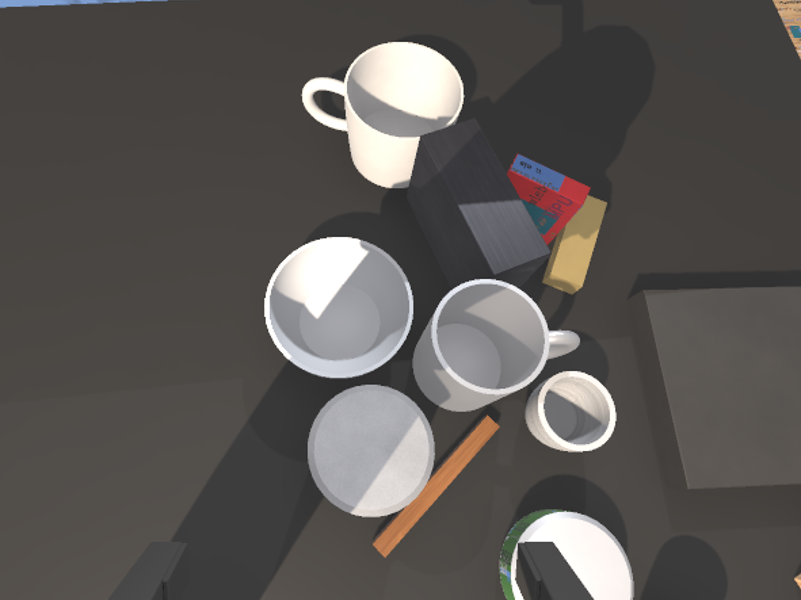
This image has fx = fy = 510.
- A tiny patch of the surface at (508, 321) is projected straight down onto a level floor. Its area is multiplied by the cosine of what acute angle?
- 90°.
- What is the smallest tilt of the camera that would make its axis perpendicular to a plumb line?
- 70°.
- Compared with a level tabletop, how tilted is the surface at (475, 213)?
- 0°.
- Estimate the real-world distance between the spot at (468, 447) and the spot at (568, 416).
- 0.087 metres.
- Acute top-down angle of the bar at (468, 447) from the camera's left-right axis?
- 46°.
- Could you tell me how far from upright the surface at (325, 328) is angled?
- 90°.
